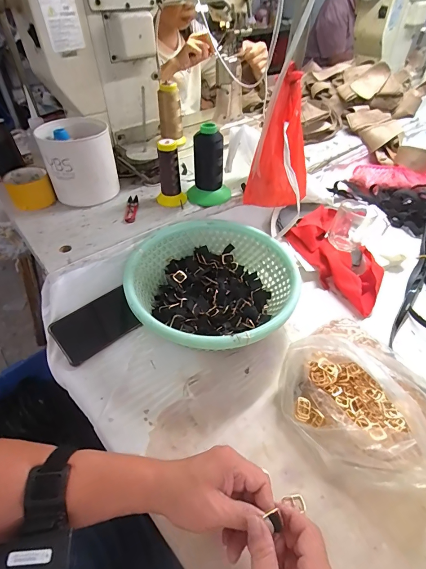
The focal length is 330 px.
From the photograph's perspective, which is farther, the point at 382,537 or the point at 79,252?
the point at 79,252

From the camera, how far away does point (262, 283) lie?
587 mm

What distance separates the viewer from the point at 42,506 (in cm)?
29.1

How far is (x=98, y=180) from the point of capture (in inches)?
24.62

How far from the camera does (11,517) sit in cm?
29.4

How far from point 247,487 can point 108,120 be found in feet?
2.361

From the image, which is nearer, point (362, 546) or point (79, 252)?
point (362, 546)

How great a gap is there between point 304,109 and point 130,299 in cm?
66.7

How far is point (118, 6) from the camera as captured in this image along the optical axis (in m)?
0.570

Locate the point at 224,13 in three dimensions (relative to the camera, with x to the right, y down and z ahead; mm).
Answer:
(25, -615, 742)

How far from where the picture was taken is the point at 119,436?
1.376 feet

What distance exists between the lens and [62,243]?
22.07 inches

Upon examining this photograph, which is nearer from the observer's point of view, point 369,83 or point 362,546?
point 362,546

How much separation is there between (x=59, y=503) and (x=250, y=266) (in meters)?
0.440

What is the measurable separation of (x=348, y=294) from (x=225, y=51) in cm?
69.1

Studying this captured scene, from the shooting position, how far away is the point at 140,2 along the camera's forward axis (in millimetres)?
586

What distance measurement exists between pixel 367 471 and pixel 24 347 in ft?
4.688

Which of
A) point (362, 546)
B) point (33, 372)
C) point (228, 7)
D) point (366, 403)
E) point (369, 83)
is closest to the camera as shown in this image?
point (362, 546)

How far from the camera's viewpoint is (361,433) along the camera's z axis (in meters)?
0.392

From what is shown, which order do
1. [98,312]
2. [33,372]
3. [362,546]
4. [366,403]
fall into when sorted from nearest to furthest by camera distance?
[362,546]
[366,403]
[98,312]
[33,372]

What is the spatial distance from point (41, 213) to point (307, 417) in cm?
59.1

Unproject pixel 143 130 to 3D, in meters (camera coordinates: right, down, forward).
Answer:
(-0.155, -0.343, 0.730)

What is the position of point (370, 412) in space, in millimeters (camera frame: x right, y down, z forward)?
(207, 169, 431)
